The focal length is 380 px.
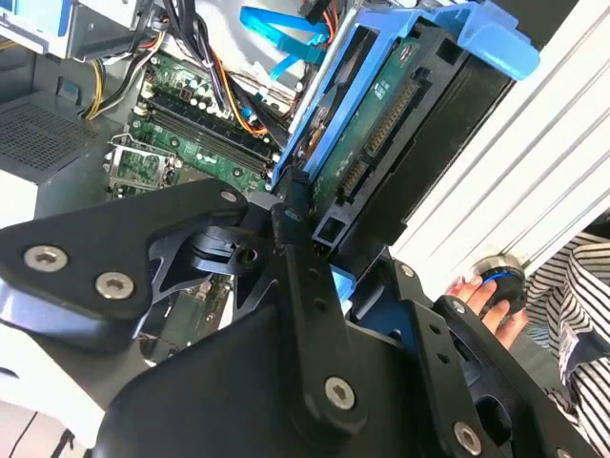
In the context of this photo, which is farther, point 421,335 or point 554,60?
point 554,60

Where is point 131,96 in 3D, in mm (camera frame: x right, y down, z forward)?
(-185, -139, 403)

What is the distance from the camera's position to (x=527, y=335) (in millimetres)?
840

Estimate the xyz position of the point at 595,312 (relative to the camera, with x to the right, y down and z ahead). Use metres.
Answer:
(0.419, 0.124, 0.535)

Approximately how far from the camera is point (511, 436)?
89mm

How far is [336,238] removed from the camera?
128 mm

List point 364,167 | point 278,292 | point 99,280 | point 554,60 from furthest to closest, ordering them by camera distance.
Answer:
point 554,60, point 364,167, point 278,292, point 99,280

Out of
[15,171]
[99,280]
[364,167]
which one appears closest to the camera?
[99,280]

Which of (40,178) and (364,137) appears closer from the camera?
(364,137)

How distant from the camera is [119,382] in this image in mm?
64

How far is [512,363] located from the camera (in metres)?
0.105

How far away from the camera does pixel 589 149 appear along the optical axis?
41.8 cm

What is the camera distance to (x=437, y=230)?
1.595 feet

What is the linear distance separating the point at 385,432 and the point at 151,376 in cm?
4.3

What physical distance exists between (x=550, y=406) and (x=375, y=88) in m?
0.106

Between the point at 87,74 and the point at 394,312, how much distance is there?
1.388 ft

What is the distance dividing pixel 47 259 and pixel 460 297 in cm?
50.5

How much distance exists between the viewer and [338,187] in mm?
126

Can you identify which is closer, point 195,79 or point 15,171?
point 15,171

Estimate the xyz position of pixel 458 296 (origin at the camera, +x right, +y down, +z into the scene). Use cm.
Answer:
(20.5, 9.2, 49.7)

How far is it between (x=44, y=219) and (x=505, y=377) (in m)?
0.113

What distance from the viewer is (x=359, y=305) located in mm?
129
